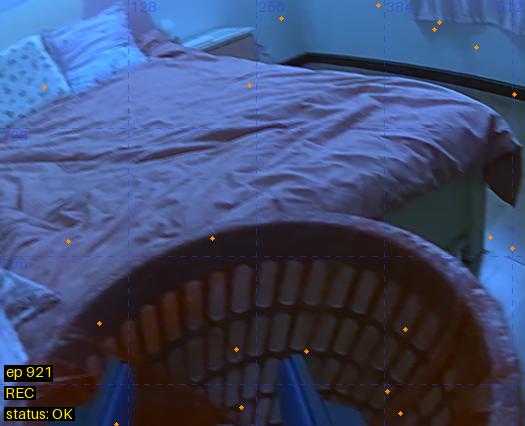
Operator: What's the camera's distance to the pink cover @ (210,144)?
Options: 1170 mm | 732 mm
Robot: 1170 mm
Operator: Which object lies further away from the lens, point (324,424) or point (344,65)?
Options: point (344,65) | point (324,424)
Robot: point (344,65)
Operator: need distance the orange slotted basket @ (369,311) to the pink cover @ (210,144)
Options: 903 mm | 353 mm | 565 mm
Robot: 903 mm
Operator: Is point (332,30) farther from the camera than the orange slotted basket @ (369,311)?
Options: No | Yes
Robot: Yes
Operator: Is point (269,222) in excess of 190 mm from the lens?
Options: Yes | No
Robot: Yes
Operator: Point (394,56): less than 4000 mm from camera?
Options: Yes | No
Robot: Yes
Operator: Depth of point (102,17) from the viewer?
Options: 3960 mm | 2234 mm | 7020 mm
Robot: 2234 mm
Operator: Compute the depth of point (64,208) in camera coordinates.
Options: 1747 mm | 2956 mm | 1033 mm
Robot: 1033 mm
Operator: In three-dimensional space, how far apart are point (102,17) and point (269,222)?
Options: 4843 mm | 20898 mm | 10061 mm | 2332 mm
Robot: 2332 mm
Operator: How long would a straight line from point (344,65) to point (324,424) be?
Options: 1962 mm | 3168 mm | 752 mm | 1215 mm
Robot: 3168 mm
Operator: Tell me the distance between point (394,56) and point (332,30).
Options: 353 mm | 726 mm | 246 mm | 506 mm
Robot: 506 mm
